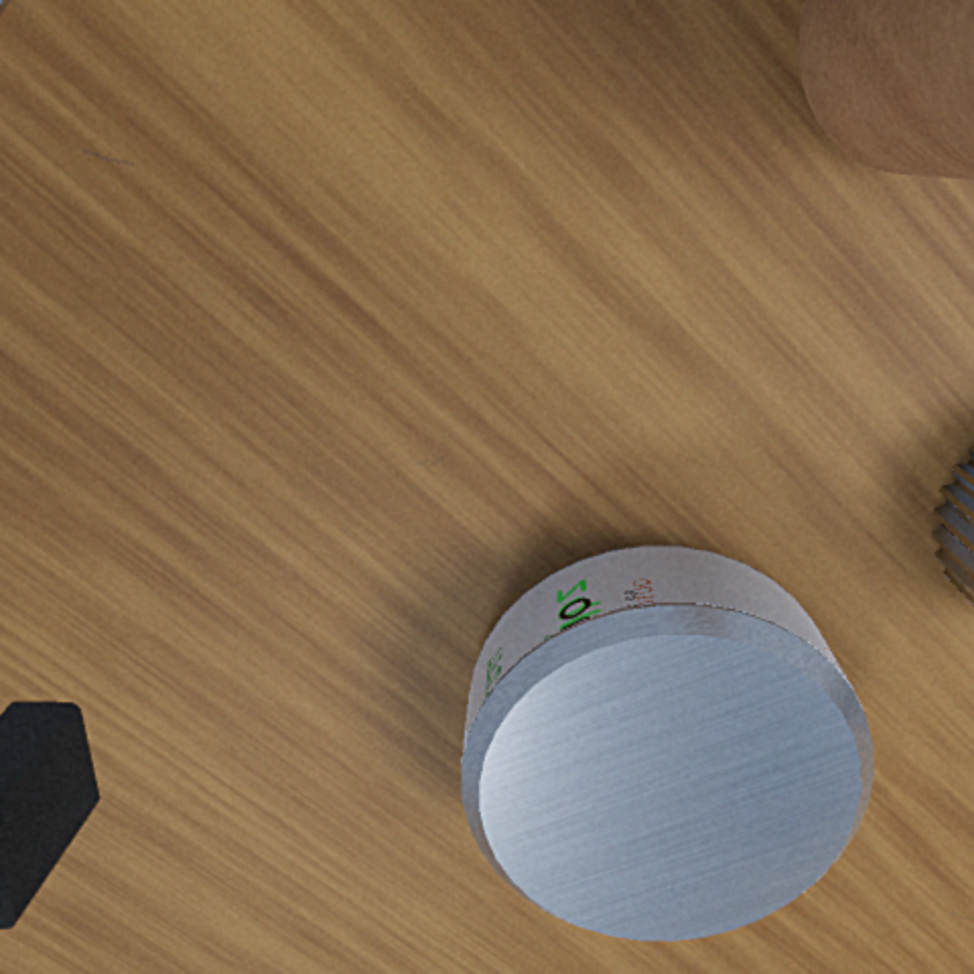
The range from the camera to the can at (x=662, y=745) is one hundred seventy-three millimetres.
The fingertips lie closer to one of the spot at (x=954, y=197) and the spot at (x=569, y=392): the spot at (x=569, y=392).
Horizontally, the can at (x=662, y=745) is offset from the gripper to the right.
